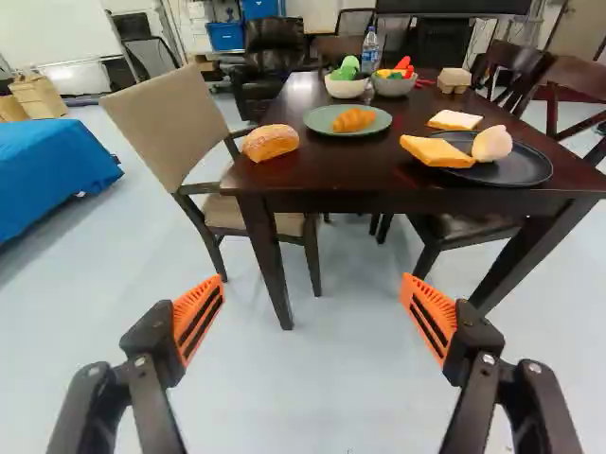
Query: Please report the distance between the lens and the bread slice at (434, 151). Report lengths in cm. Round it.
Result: 44
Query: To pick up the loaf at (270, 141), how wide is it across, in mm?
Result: 67
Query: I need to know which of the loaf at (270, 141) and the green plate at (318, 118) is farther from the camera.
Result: green plate
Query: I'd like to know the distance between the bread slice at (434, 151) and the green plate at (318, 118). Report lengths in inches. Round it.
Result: 15
